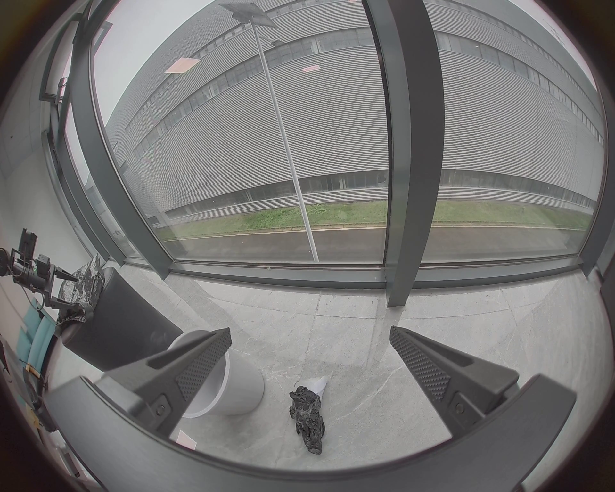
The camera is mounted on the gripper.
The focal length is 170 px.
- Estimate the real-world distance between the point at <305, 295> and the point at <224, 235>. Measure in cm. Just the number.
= 46.8
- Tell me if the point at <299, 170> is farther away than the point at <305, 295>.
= No.
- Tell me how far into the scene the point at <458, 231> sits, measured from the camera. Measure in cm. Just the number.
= 46.0
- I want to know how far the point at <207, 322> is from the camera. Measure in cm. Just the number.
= 66.0
